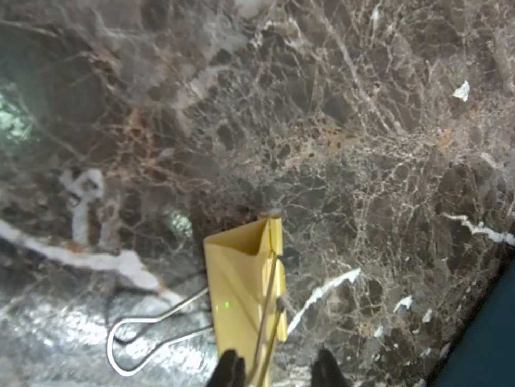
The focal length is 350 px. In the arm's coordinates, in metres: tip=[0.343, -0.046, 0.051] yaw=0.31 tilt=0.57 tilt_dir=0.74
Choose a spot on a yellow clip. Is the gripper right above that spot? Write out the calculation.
Yellow clip: pixel (242, 250)
Where the gripper would land: (254, 335)
Offset right in the image ≈ 0.000 m
Offset up in the image ≈ 0.024 m
Image right, in the arm's axes = (cos(yaw), sin(yaw)) = (cos(0.31), sin(0.31)) = (0.952, 0.305)
Image up, in the arm's axes = (-sin(yaw), cos(yaw)) = (-0.305, 0.952)
Move = offset right × image right + offset up × image up = 0.000 × (0.952, 0.305) + 0.024 × (-0.305, 0.952) = (-0.007, 0.023) m
New position = tip + move = (0.343, -0.046) + (-0.007, 0.023) = (0.336, -0.023) m
Length of the move = √((-0.007)² + 0.023²) = 0.024 m
Lined up (within 0.02 m)? 0.024 ≥ 0.02, so no
